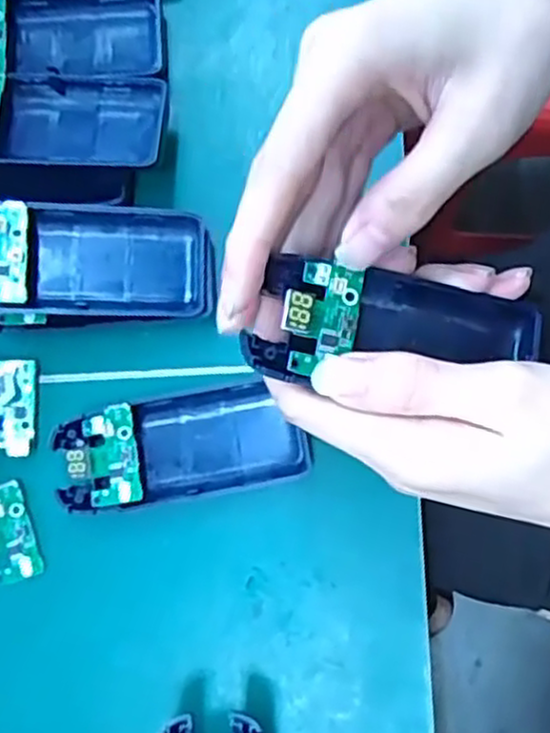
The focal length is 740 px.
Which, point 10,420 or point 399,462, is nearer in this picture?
point 399,462

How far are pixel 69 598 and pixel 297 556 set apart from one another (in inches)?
3.80

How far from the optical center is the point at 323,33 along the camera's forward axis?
0.23 metres

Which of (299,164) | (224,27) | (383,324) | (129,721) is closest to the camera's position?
(299,164)

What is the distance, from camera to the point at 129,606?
1.084 feet

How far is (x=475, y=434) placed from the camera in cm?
22.0

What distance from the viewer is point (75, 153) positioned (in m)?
0.34

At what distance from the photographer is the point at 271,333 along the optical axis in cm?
25.1

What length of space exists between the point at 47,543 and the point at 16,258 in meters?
0.12

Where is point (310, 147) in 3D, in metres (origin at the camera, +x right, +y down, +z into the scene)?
(0.011, -0.064, 0.215)

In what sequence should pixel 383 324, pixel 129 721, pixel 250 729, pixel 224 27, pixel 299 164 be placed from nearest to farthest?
pixel 299 164 → pixel 383 324 → pixel 250 729 → pixel 129 721 → pixel 224 27

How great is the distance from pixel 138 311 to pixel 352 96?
0.481ft

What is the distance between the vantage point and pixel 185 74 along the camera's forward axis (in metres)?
0.36

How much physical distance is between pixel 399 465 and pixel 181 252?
15.7 cm

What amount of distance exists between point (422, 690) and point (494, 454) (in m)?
0.15

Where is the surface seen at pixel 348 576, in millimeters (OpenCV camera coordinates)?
(32, 89, 321)

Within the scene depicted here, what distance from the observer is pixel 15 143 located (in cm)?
34.2

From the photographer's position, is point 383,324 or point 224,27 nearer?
point 383,324

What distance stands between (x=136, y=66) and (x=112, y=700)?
284 mm

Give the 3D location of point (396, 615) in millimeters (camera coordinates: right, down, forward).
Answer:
(53, 105, 318)

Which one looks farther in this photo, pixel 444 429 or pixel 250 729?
pixel 250 729

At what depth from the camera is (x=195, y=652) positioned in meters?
0.33

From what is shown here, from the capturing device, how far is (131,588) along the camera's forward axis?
1.084 ft
